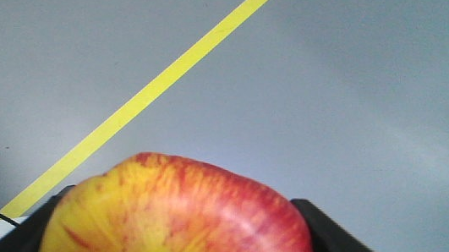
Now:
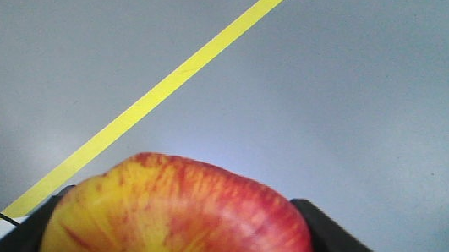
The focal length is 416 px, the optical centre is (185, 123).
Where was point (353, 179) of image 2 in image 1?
[386, 124]
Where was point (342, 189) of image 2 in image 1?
[377, 132]
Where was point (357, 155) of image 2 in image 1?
[388, 102]
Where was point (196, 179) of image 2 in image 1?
moved
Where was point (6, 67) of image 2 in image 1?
[45, 34]
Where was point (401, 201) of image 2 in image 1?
[432, 141]
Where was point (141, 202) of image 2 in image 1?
moved
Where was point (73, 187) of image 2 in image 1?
on the gripper
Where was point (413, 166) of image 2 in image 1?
[441, 109]
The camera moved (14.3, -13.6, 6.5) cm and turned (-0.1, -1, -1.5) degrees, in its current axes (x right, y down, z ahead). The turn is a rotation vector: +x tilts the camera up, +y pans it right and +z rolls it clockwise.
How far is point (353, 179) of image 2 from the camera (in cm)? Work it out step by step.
In image 1: (386, 124)
Lens distortion: small
Corrected for the turn = (386, 124) rotated by (0.1, 1, 1.5) degrees = (395, 129)
Shift in y = 129 - 179 = -50 px
Pixels from centre = 129 - 123 = 6 px
Depth = (focal length × move down - pixels from centre × move ahead) / shift = (416 × (-13.6) - 6 × 6.5) / (-50) = (-5657.6 - 39) / (-50) = -5696.6 / (-50) = 113.9 cm
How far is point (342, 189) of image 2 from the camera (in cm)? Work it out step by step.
In image 1: (377, 132)
Lens distortion: small
Corrected for the turn = (377, 132) rotated by (0.1, 1, 1.5) degrees = (386, 137)
Shift in y = 137 - 189 = -52 px
Pixels from centre = 137 - 123 = 14 px
Depth = (focal length × move down - pixels from centre × move ahead) / shift = (416 × (-13.6) - 14 × 6.5) / (-52) = (-5657.6 - 91) / (-52) = -5748.6 / (-52) = 110.6 cm
